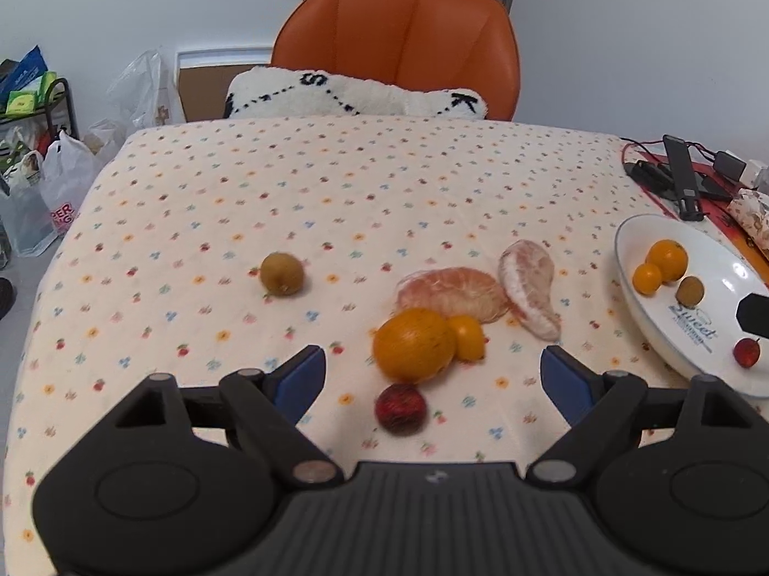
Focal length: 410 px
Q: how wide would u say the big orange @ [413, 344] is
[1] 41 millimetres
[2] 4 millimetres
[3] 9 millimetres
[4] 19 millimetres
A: 1
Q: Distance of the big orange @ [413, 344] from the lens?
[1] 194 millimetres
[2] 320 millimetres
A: 1
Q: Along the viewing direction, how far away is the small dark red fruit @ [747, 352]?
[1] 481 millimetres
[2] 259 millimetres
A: 2
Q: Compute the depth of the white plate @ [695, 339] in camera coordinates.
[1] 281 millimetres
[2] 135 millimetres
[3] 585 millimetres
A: 1
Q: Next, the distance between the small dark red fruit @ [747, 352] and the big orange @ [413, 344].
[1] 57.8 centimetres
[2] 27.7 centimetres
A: 2
